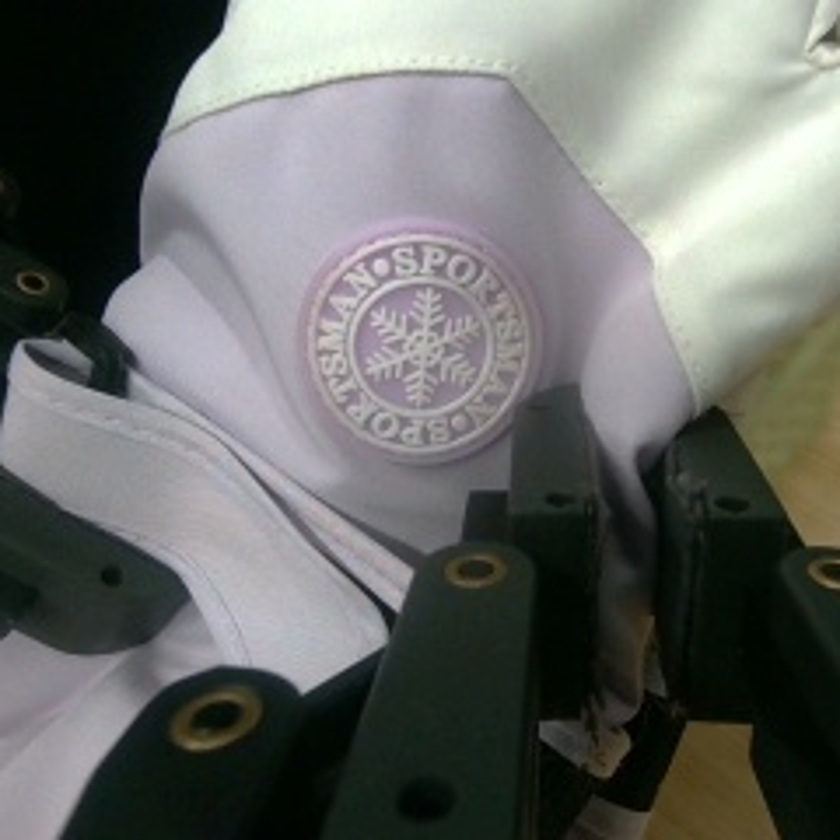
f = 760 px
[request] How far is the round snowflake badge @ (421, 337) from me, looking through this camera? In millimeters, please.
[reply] Roughly 90 millimeters.
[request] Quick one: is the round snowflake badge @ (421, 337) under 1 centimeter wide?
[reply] Nope.
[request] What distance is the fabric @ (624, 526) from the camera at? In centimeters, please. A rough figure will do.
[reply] Around 9 centimeters.
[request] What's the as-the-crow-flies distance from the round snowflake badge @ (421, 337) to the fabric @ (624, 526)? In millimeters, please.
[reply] 34 millimeters
